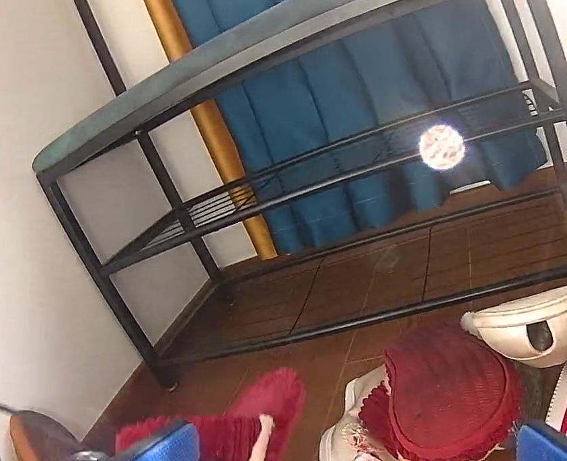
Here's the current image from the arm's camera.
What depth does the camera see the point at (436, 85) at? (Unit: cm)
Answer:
Roughly 86.0 cm.
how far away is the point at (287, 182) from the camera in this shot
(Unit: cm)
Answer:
Roughly 101.7 cm.
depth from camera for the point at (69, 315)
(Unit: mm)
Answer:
Roughly 794 mm.
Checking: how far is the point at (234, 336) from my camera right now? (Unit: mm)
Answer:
Roughly 928 mm.
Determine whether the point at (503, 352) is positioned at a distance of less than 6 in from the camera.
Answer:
No.
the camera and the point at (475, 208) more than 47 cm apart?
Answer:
Yes.
